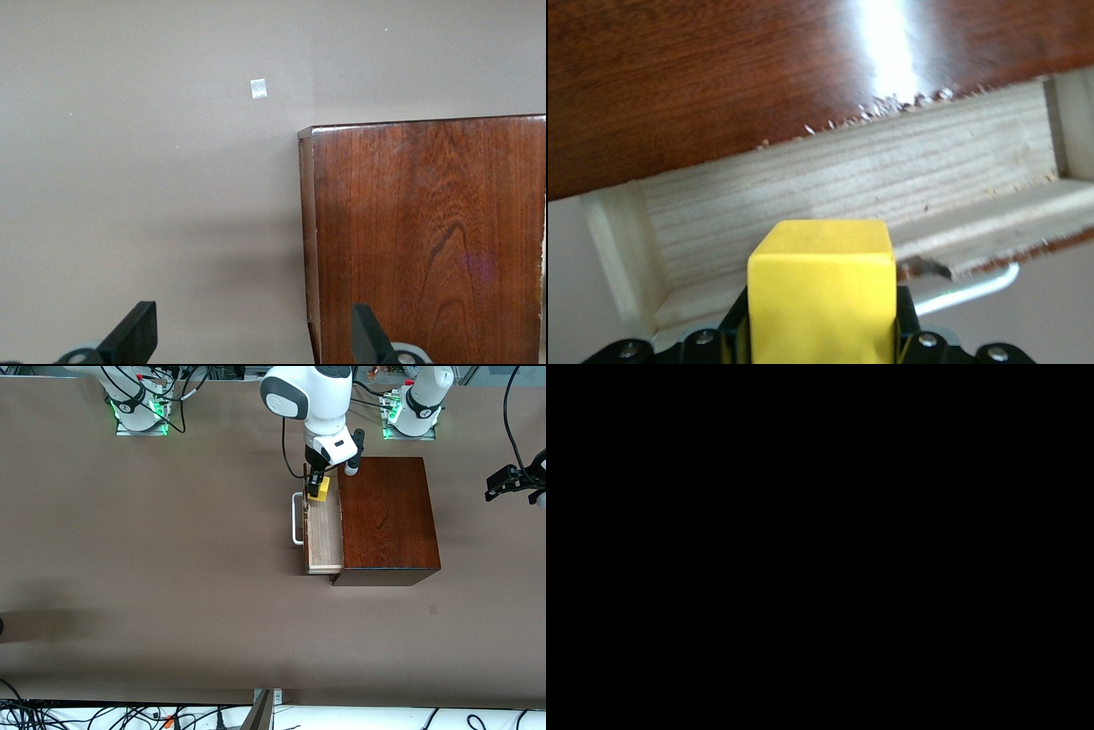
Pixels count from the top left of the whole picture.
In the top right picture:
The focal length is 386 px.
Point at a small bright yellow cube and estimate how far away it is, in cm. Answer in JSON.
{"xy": [821, 309], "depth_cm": 13.8}
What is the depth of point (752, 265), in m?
0.14
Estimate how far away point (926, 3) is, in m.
0.18
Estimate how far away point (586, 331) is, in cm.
29.1
